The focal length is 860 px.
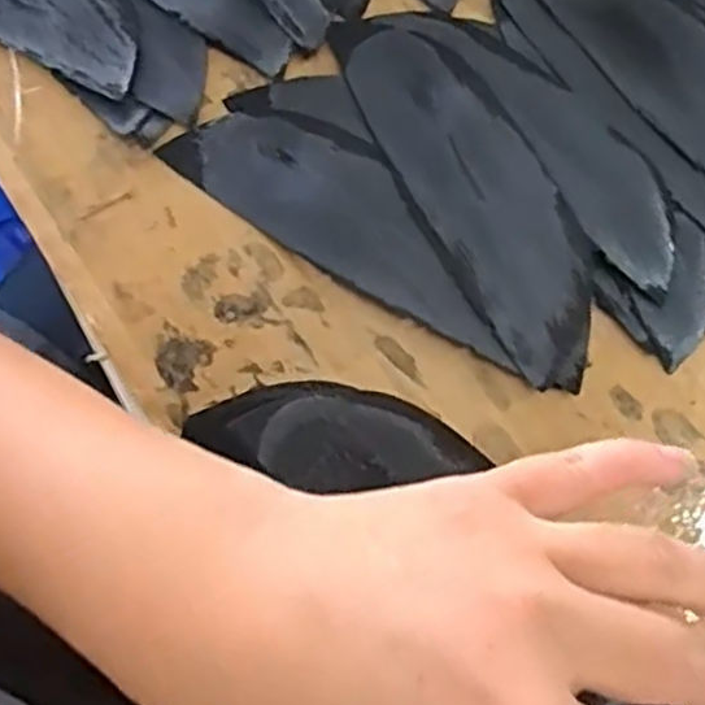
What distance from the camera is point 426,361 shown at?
11.38 inches

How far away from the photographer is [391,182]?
0.298 m

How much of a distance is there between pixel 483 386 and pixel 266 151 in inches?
4.50

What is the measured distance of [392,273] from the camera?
0.960ft

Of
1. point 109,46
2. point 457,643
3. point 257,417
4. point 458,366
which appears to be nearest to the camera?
point 457,643

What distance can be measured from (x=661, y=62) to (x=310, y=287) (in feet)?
0.520

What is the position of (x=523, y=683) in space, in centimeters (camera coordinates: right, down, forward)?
(3.4, 6.3, 17.4)

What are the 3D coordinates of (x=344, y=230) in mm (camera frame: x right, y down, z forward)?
(-3, -43, 297)

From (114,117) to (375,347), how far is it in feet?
0.420

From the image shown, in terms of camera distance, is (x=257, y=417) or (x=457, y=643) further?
(x=257, y=417)

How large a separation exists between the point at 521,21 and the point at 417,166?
0.253 feet

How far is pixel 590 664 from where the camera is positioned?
187 millimetres

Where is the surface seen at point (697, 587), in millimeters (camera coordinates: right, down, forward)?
(82, 55, 208)

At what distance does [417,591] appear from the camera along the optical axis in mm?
187

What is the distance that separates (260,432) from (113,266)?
0.088m

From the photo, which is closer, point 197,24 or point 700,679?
point 700,679

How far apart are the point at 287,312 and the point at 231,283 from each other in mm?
22

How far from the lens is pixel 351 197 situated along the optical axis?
29.8 centimetres

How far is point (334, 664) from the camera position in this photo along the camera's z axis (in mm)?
182

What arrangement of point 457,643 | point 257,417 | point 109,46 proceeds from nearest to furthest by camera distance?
point 457,643 < point 257,417 < point 109,46

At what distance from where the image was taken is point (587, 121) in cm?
30.2

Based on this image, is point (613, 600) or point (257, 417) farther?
point (257, 417)

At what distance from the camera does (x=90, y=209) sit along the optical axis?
30.5cm
